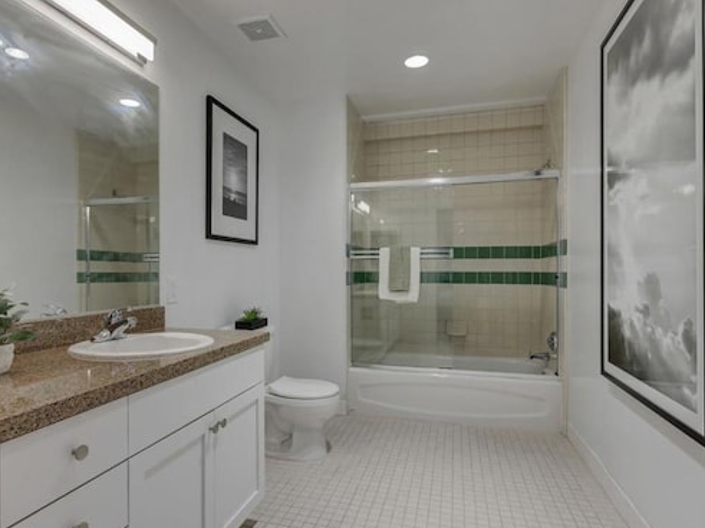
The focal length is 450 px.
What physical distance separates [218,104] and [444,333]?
233 cm

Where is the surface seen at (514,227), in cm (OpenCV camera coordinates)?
(126, -29, 364)

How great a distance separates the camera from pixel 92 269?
63.6 inches

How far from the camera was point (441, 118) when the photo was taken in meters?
3.78

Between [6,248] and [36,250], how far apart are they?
4.3 inches

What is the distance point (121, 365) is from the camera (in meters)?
1.18

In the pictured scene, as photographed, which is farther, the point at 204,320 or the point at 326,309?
the point at 326,309

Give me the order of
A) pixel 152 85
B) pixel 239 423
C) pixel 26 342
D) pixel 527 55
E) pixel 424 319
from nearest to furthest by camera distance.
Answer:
pixel 26 342, pixel 239 423, pixel 152 85, pixel 527 55, pixel 424 319

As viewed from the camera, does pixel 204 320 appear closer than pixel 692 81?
No

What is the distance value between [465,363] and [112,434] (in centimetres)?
289

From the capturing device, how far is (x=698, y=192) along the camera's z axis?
137 cm

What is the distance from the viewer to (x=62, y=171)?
1491 mm

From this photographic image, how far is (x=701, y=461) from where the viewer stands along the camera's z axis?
141 cm

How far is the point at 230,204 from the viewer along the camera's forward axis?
260 centimetres

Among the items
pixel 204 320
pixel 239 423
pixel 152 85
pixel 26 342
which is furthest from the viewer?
pixel 204 320

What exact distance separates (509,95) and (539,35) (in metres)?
0.86

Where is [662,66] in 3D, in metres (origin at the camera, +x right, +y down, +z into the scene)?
(1.02, -0.66, 1.59)

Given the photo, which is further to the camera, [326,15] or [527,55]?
[527,55]

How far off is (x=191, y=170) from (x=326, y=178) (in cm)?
127

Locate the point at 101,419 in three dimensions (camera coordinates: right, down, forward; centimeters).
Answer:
(-57, 35, 97)

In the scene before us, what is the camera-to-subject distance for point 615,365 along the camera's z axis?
79.8 inches

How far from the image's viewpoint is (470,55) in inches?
110

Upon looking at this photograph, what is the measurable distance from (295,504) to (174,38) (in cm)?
228
